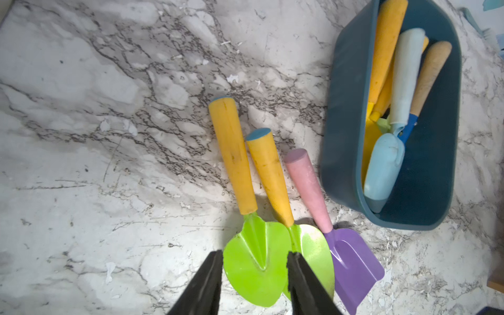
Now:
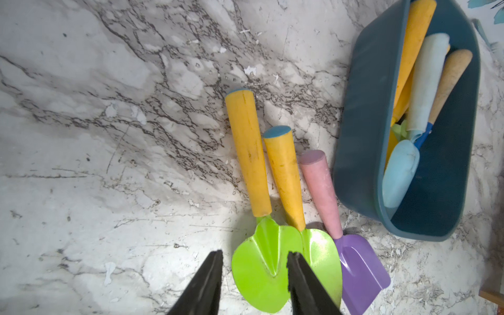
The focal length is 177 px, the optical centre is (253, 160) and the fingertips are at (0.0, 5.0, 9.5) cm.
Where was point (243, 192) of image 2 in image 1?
[232, 192]
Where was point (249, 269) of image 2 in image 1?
[239, 264]
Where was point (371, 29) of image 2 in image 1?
[348, 30]
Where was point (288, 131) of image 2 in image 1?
[267, 133]
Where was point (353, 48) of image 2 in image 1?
[334, 49]
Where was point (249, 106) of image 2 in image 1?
[230, 112]
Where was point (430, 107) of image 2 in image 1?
[411, 100]
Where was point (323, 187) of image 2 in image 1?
[307, 183]
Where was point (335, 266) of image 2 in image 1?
[326, 259]
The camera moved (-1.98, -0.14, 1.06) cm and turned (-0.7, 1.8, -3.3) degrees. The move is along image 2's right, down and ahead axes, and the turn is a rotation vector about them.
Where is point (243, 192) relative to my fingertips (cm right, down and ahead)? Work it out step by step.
In image 1: (232, 192)
Lens distortion: small
Without the rotation = (232, 192) rotated by (0.7, -1.8, 3.3) degrees = (225, 188)
Disparity in x = 225 − 243 = -18 px
Pixels from centre = 225 − 253 = -28 px
Depth = (focal length × move right − pixels from centre × move ahead) ÷ disparity = (177 × (-1.98) − (-28) × 1.06) ÷ (-18) = (-350.46 − (-29.68)) ÷ (-18) = -320.78 ÷ (-18) = 17.8 cm
Right of the camera ≈ -1.0 cm
Down from the camera ≈ 3.0 cm
Offset = (right, down, depth) − fingertips = (-1.0, 3.0, 17.8) − (0.0, 5.0, 9.5) = (-1.0, -2.0, 8.3) cm
Would the fingertips close on that exact spot? no
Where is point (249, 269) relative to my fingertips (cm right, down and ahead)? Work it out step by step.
In image 1: (239, 264)
Lens distortion: small
Without the rotation = (239, 264) rotated by (0.7, -1.8, 3.3) degrees = (228, 260)
Disparity in x = 228 − 249 = -21 px
Pixels from centre = 228 − 253 = -25 px
Depth = (focal length × move right − pixels from centre × move ahead) ÷ disparity = (177 × (-1.98) − (-25) × 1.06) ÷ (-21) = (-350.46 − (-26.5)) ÷ (-21) = -323.96 ÷ (-21) = 15.4 cm
Right of the camera ≈ -0.4 cm
Down from the camera ≈ 8.9 cm
Offset = (right, down, depth) − fingertips = (-0.4, 8.9, 15.4) − (0.0, 5.0, 9.5) = (-0.4, 3.9, 5.9) cm
Would the fingertips close on that exact spot? no
